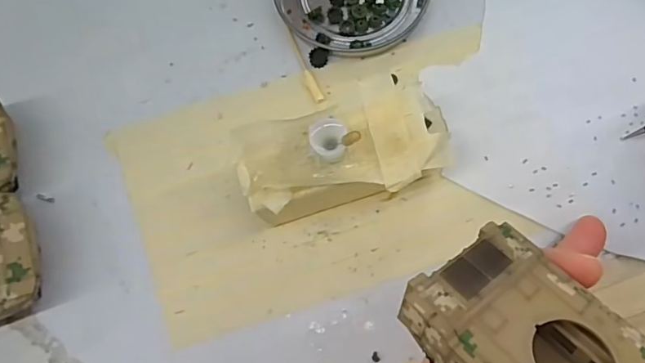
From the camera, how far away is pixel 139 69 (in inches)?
10.62

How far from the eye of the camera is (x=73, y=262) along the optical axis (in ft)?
0.820

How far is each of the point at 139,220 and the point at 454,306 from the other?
0.161 m

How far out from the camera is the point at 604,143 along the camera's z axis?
0.731 feet

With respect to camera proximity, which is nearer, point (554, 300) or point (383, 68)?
point (554, 300)

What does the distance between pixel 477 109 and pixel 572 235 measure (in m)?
0.074

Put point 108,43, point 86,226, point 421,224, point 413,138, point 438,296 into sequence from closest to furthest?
point 438,296 < point 413,138 < point 421,224 < point 86,226 < point 108,43

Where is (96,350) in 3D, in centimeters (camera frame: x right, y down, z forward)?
(-9.3, 7.1, 23.8)

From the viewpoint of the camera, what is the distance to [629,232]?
0.210 m

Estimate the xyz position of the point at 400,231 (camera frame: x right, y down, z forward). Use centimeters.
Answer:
(3.7, 2.3, 22.8)

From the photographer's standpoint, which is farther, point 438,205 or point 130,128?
point 130,128

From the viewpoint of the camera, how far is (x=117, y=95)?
0.267 m

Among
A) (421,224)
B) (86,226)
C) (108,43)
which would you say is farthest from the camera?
(108,43)

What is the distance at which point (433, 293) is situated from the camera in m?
0.144

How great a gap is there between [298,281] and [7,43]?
191mm

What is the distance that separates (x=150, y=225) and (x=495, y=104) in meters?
0.170

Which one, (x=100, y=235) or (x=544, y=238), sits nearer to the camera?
(x=544, y=238)

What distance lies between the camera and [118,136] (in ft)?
0.856

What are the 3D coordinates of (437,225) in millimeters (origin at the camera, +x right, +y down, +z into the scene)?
(53, 20, 226)

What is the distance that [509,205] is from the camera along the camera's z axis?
8.73 inches

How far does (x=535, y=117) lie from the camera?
0.230 meters

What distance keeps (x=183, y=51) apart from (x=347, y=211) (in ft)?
0.389
